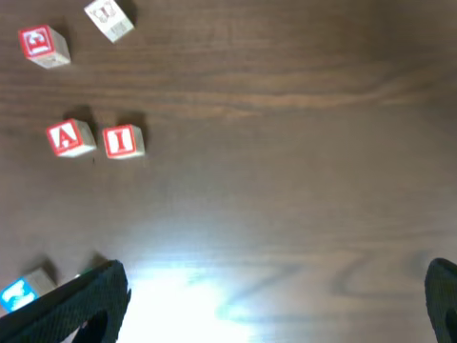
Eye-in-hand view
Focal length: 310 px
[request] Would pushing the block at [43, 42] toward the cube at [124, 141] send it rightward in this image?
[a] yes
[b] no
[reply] a
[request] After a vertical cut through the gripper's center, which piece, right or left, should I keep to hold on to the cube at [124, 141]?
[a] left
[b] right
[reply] a
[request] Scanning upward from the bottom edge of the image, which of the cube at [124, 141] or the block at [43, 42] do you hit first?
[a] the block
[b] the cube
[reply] b
